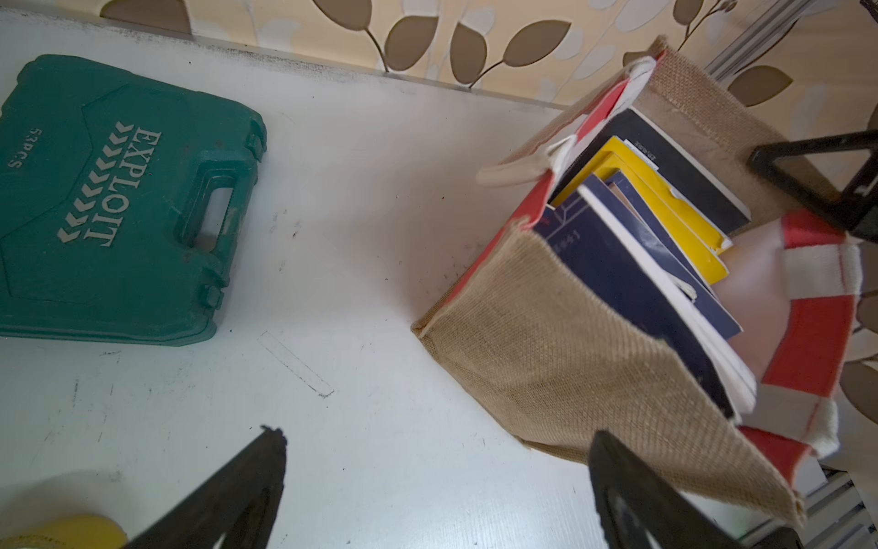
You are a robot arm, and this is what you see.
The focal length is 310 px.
Question: how far the canvas bag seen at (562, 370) from gripper fingers
Report lengths in mm. Answer in a sentence.
Answer: The gap from the gripper tips to the canvas bag is around 108 mm.

Question: In the left-right direction, how far is the green EXPLOIT tool case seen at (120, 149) from the fingers? Report lengths in mm. Answer in a sentence.
Answer: Seen from the wrist camera, the green EXPLOIT tool case is offset from the fingertips by 290 mm to the left.

Question: gripper pushed 100 mm where it points... still short of the green EXPLOIT tool case?
Answer: yes

